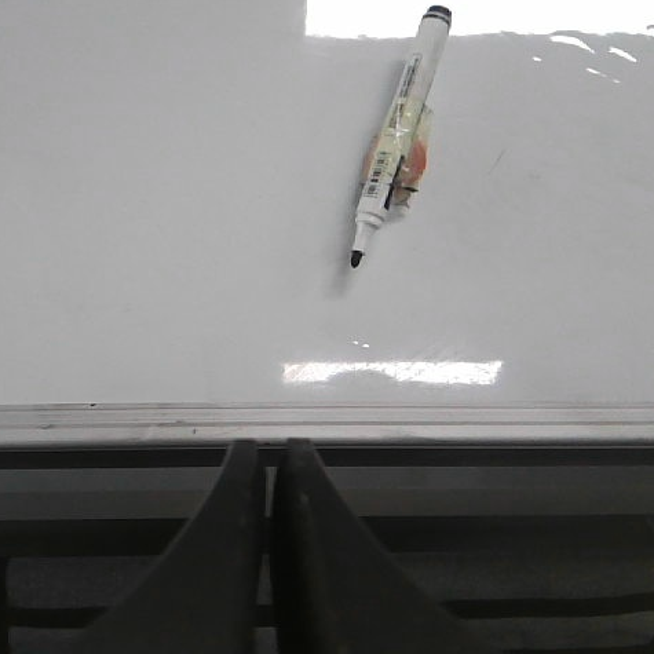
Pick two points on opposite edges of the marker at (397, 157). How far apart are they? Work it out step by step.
Real size ≈ 12.9 cm
Endpoints: (355, 265), (449, 27)
Apparent size = √((449 - 355)² + (265 - 27)²) = 256 px
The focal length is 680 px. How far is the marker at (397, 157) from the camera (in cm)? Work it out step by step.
Distance from the camera = focal length · real size / apparent size = 680 · 12.9 / 256 = 34.3 cm
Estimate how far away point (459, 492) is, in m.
0.35
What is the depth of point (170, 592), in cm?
6.9
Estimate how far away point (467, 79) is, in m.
0.36
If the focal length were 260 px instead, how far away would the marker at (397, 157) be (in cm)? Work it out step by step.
Distance from the camera = focal length · real size / apparent size = 260 · 12.9 / 256 = 13.1 cm
